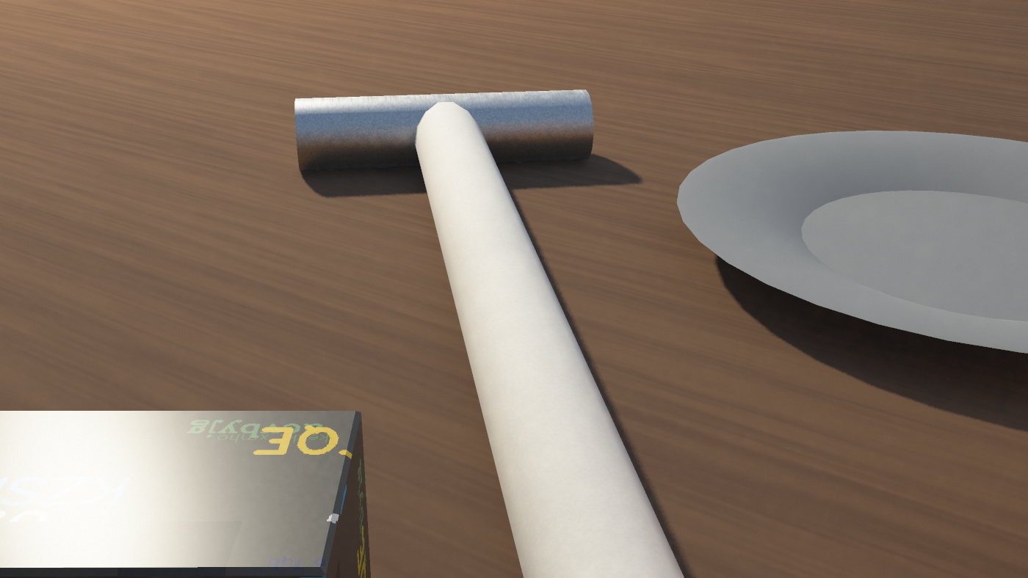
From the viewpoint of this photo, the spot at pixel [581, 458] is 0.19 m away.
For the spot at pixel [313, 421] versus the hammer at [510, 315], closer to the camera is the spot at pixel [313, 421].
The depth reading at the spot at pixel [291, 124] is 0.46 m.
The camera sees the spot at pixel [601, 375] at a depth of 0.27 m.
